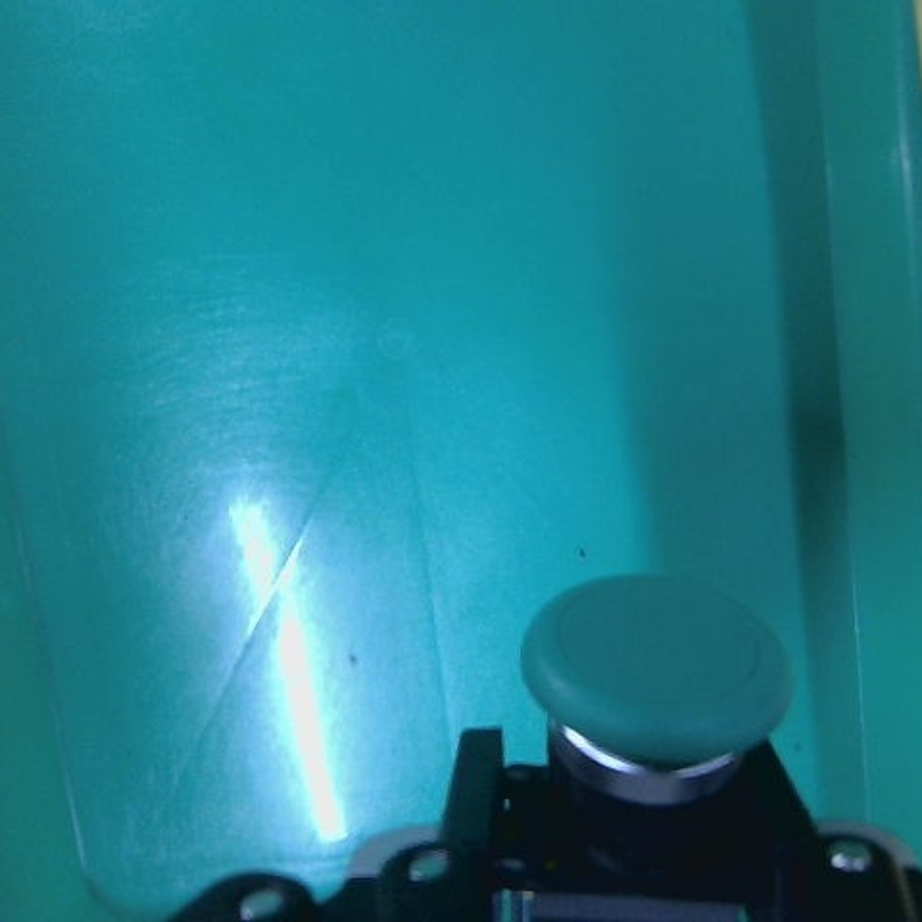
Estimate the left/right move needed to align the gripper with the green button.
Right: 0.4 centimetres

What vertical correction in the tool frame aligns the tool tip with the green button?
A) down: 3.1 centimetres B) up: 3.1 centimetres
B) up: 3.1 centimetres

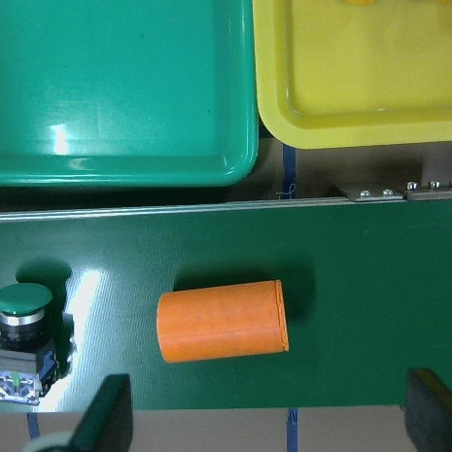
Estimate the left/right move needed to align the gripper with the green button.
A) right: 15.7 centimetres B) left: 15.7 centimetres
B) left: 15.7 centimetres

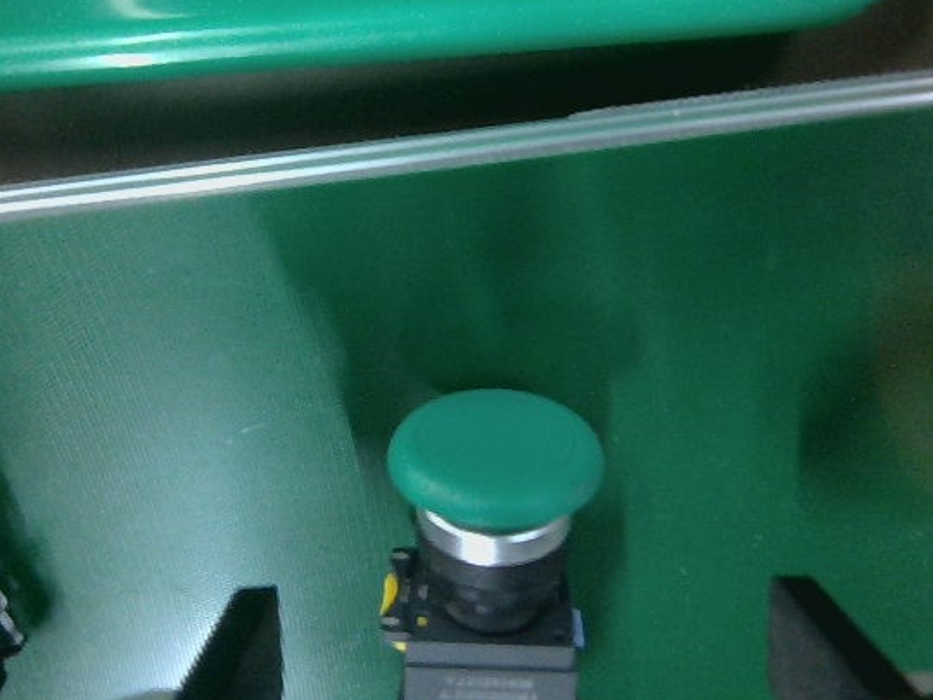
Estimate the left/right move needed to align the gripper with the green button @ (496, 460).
Left: 0.5 centimetres

